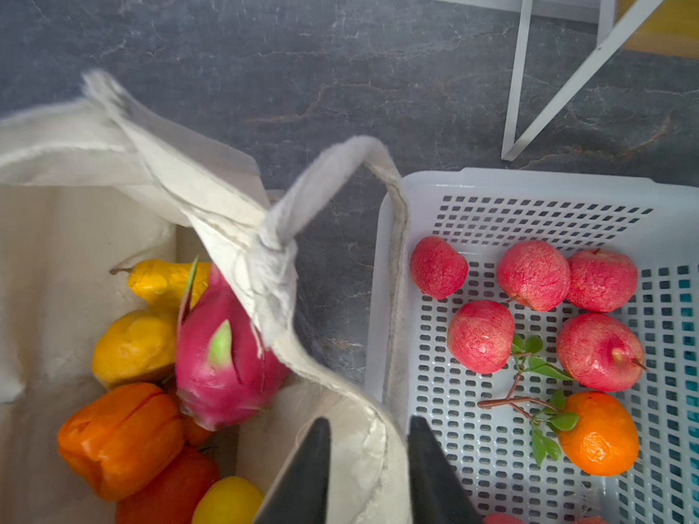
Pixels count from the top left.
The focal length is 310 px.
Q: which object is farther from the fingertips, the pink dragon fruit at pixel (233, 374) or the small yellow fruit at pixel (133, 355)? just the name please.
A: The small yellow fruit
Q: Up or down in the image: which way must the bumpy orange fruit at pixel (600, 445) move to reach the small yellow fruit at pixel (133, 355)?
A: Up
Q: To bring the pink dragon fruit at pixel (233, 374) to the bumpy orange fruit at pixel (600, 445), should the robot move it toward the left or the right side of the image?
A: Right
